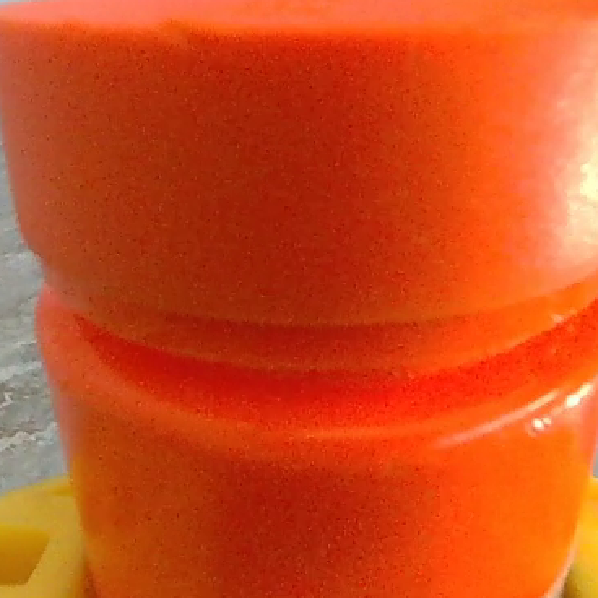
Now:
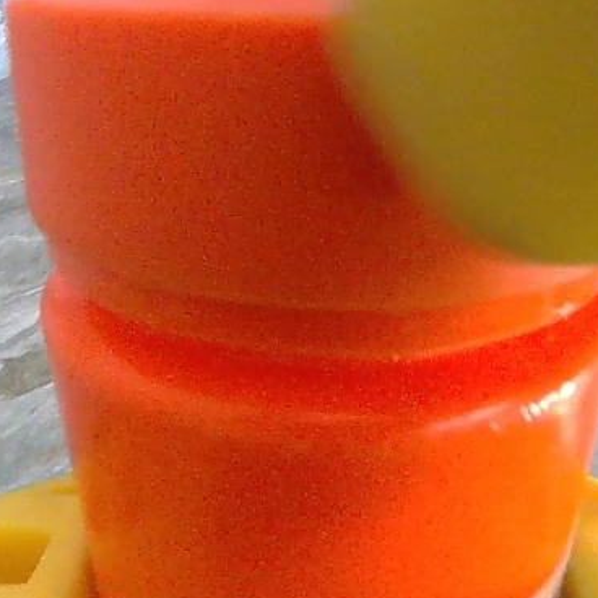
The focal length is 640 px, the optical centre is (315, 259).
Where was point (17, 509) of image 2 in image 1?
on the gripper
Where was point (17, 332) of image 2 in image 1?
out of view
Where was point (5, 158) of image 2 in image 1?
out of view
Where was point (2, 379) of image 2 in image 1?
out of view
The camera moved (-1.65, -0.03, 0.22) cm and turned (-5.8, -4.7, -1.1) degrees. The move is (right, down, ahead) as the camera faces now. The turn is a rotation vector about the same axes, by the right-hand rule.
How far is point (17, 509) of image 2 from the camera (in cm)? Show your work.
Same point in image 1: it moves with the camera, so can't triangulate
Depth by eye ≈ 7.0 cm
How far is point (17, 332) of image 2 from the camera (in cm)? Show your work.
Same point in image 1: out of view, so can't triangulate
Depth by eye ≈ 37.7 cm
